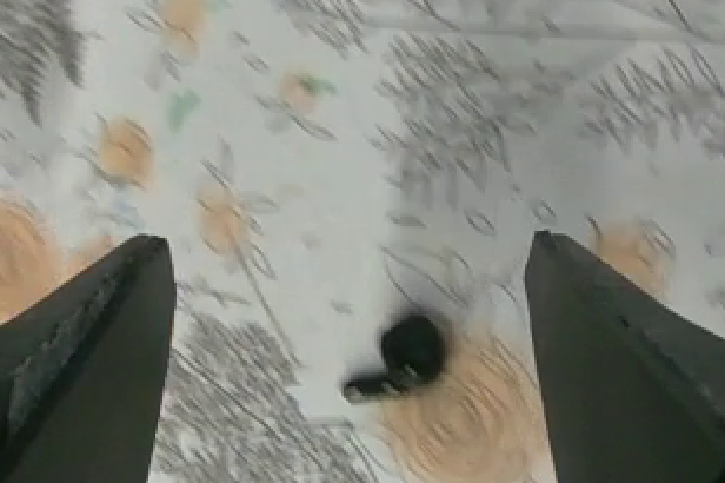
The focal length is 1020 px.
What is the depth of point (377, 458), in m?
0.253
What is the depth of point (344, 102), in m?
0.255
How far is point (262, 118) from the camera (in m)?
0.266
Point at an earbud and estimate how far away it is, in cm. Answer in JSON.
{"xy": [408, 345], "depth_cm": 24.7}
